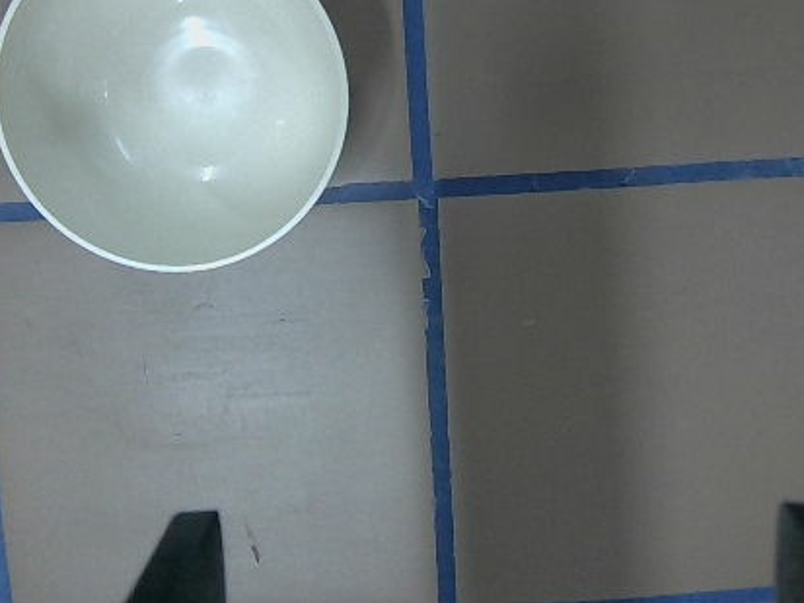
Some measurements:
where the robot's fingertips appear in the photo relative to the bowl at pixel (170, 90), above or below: below
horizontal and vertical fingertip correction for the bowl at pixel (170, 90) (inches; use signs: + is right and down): [-5.6, -3.1]
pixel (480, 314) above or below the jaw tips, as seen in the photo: above
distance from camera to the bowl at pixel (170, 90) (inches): 17.7
